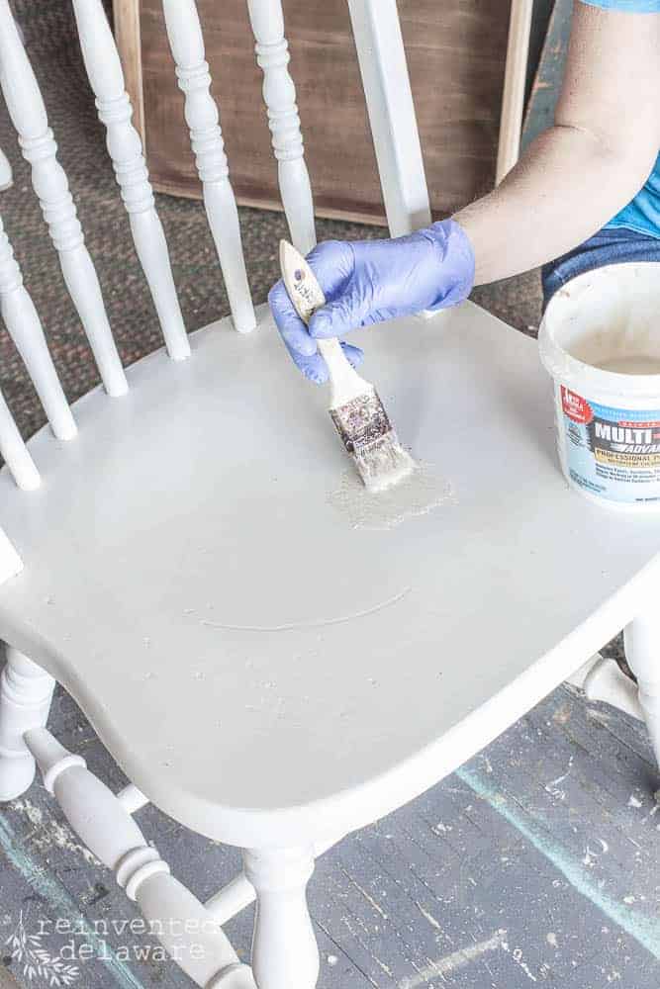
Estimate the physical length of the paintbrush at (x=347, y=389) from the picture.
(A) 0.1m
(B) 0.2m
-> B
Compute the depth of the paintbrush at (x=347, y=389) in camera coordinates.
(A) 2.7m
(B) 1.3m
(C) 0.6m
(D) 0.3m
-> B
